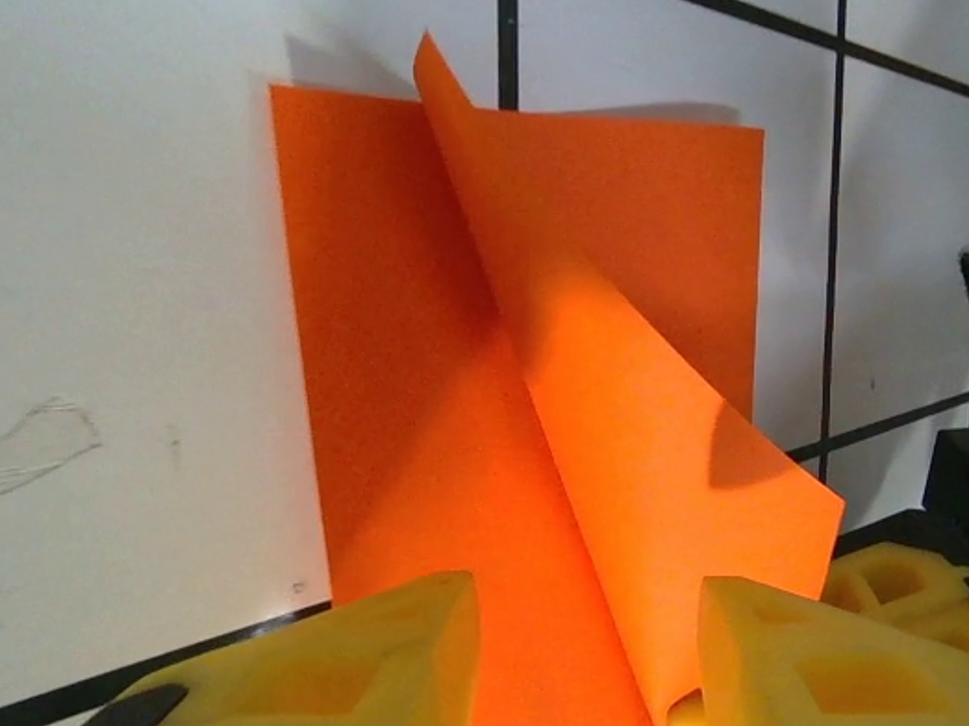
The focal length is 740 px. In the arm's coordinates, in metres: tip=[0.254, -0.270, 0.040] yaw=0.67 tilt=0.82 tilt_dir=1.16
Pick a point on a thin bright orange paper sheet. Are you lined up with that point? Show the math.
Thin bright orange paper sheet: pixel (527, 291)
Where the gripper would land, going straight down: (453, 545)
Offset right in the image ≈ 0.002 m
Offset up in the image ≈ 0.040 m
Image right, in the arm's axes = (cos(yaw), sin(yaw)) = (cos(0.67), sin(0.67)) = (0.784, 0.621)
Image up, in the arm's axes = (-sin(yaw), cos(yaw)) = (-0.621, 0.784)
Move = offset right × image right + offset up × image up = 0.002 × (0.784, 0.621) + 0.040 × (-0.621, 0.784) = (-0.023, 0.033) m
Goal = tip + move = (0.254, -0.270) + (-0.023, 0.033) = (0.231, -0.237) m
Length of the move = √((-0.023)² + 0.033²) = 0.040 m
Lined up (within 0.02 m)? 0.040 ≥ 0.02, so no
